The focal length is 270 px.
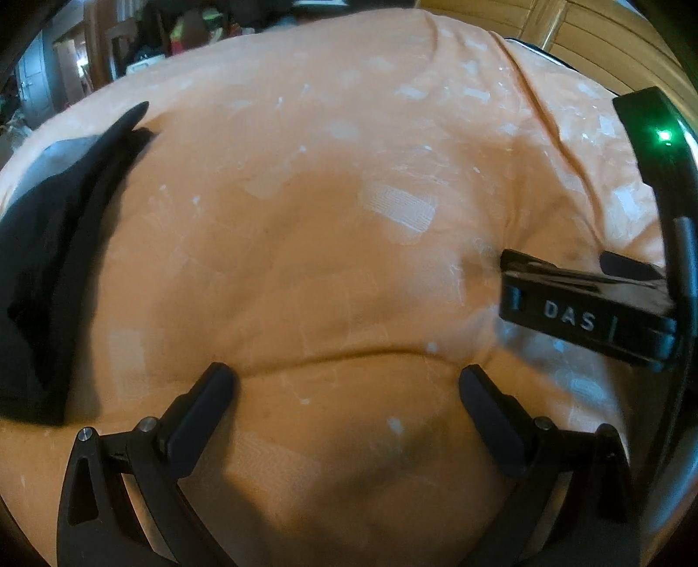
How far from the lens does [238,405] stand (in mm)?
105

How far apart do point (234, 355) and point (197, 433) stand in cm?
4.4

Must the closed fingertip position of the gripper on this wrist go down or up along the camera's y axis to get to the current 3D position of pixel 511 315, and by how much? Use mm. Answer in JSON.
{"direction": "up", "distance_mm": 25}

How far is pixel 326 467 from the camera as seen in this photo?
93 mm

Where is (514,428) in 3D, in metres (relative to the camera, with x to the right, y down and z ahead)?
(0.055, 0.044, 0.066)

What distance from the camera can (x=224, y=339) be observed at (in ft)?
0.383

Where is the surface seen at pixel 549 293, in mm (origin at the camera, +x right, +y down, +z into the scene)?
(80, 1, 83)

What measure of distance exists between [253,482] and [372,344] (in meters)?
0.083

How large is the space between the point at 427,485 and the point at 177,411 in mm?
105

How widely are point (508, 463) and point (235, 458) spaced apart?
106 mm

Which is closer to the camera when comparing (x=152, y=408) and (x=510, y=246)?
(x=152, y=408)

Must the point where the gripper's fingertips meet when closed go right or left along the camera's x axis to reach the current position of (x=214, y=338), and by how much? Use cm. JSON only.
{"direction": "left", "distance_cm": 6.2}

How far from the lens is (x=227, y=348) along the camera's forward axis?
11.5 cm

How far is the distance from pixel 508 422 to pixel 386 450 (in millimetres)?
53

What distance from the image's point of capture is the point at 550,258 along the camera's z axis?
15.1 cm

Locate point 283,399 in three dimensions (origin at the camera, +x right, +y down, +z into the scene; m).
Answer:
(-0.027, 0.047, 0.108)

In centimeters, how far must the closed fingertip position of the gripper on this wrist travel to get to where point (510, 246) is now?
13.5

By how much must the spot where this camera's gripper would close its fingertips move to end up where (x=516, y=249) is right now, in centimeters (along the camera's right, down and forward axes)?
(11.9, -6.4, 2.7)

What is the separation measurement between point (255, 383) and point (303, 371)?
0.023 m

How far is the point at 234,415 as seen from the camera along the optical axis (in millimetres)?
102

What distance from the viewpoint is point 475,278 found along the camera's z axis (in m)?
0.142

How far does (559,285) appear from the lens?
0.262ft

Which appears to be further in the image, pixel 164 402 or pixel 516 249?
pixel 516 249

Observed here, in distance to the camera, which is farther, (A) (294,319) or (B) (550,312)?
(A) (294,319)

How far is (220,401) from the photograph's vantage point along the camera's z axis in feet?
0.317
